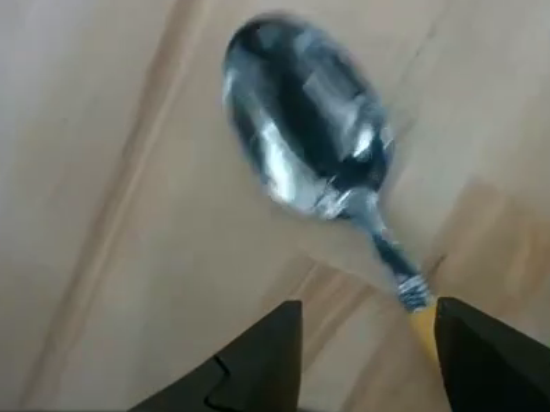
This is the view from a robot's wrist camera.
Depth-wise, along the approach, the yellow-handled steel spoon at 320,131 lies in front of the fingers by 1.0 in.
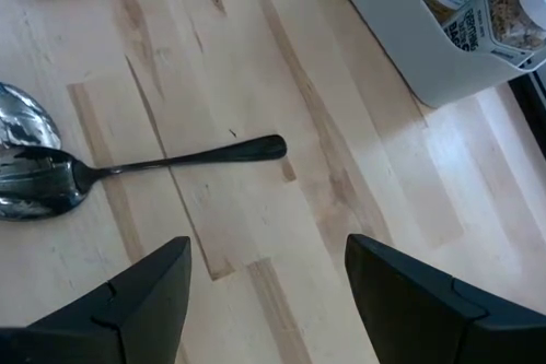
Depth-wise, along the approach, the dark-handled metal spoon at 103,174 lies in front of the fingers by 4.7 in.
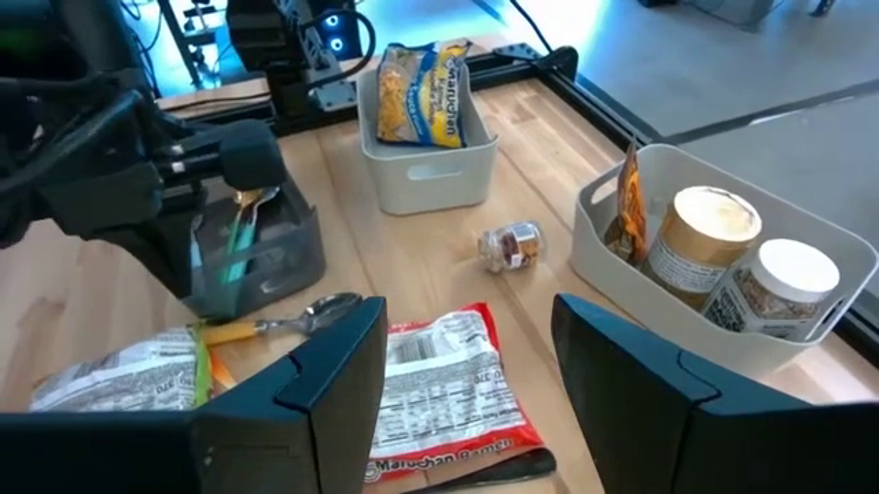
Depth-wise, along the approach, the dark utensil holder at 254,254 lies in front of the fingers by 9.9 in.
